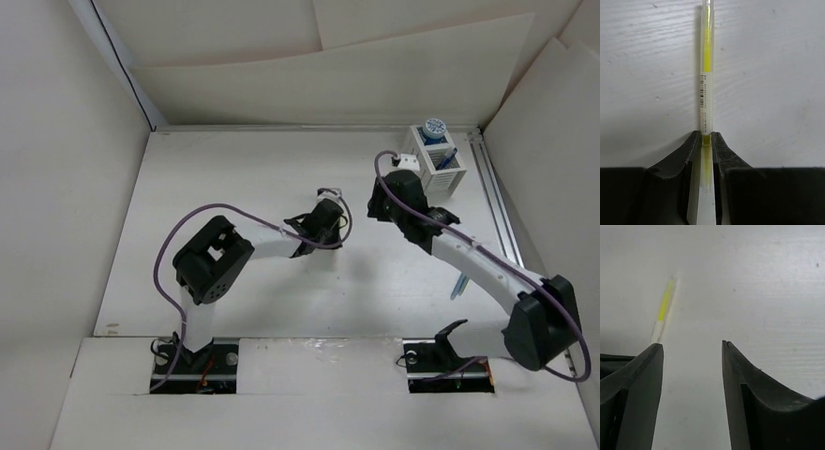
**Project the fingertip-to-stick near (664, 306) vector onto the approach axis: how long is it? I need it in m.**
0.123 m

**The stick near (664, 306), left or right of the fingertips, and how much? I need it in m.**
left: 0.036 m

